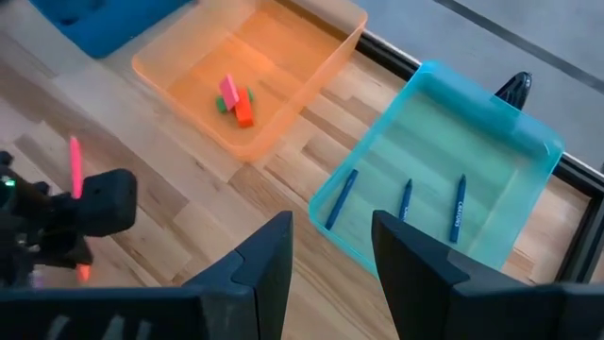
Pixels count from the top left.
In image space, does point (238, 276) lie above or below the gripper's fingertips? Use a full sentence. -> Point (238, 276) appears below the gripper's fingertips in the picture.
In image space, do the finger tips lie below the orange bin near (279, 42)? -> Yes.
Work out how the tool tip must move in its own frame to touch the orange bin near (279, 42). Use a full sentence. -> To land the fingertips on the orange bin near (279, 42), translate the gripper 54mm to the left, 74mm up and 402mm forward.
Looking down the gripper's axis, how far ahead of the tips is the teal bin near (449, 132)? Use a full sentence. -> The remaining forward travel before the fingers are even with the teal bin near (449, 132) is 313mm.
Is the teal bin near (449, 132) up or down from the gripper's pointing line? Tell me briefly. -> Shift down.
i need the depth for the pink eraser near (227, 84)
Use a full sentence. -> The estimated depth of the pink eraser near (227, 84) from the camera is 404mm.
